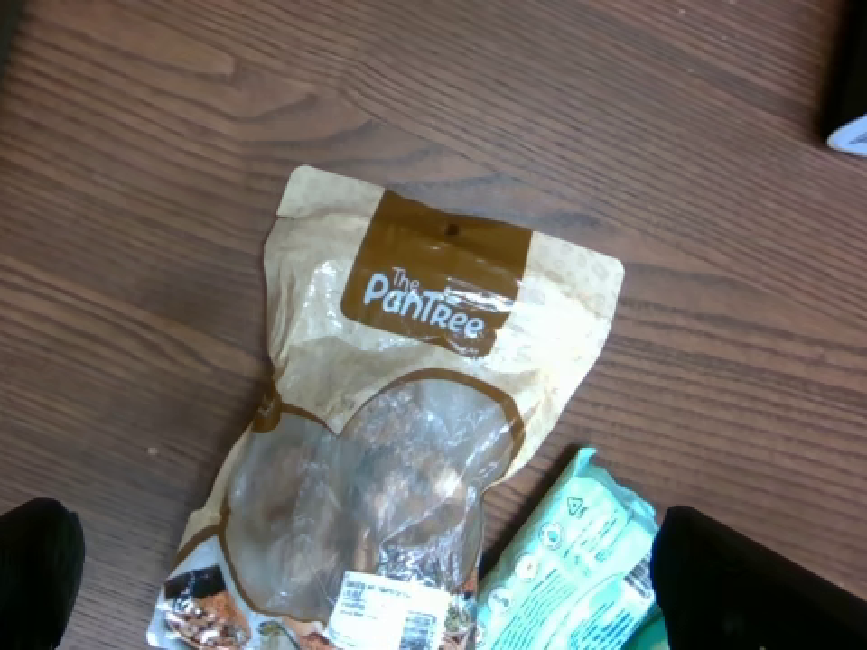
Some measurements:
fingertip-to-white barcode label at column 387, row 611 displacement ... Right 1.2 cm; down 14.6 cm; forward 9.9 cm
forward gap from the jaw tips along the approach axis to the snack pouch at column 439, row 309 ... 15.8 cm
the snack pouch at column 439, row 309 lateral displacement from the gripper axis ... Right 3.5 cm
